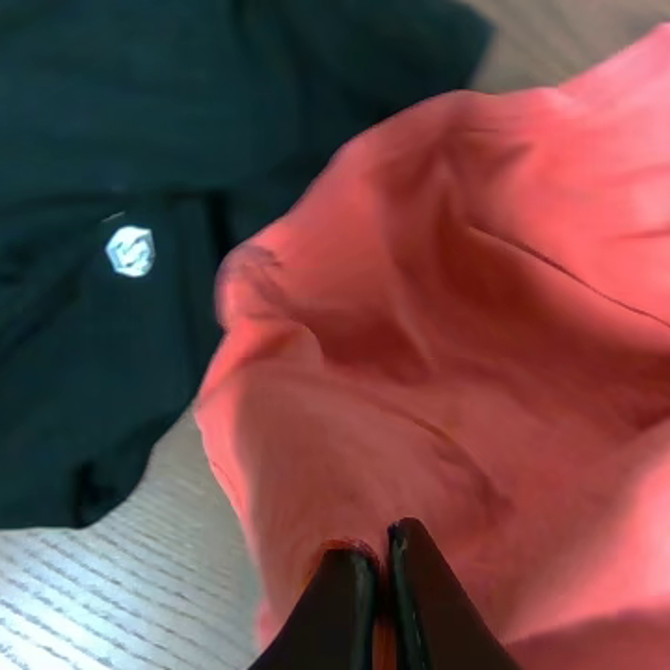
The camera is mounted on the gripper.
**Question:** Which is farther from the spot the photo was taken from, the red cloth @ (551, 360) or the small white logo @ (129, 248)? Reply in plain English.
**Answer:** That's the red cloth.

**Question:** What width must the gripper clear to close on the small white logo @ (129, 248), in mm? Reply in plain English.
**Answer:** Somewhere near 18 millimetres.

